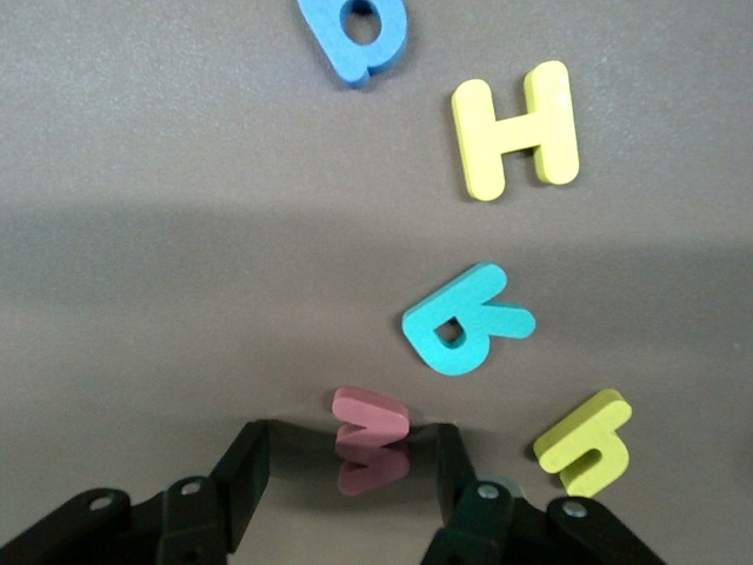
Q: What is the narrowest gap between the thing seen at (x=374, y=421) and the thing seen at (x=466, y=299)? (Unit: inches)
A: 0.7 in.
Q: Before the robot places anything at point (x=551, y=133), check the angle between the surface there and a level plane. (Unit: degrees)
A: 1 deg.
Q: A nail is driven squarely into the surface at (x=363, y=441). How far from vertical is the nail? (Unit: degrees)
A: 3 deg.
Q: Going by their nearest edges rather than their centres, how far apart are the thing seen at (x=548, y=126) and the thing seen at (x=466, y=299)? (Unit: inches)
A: 0.7 in.
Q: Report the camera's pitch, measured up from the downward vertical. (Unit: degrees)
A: 13 deg.
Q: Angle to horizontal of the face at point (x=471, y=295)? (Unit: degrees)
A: 1 deg.
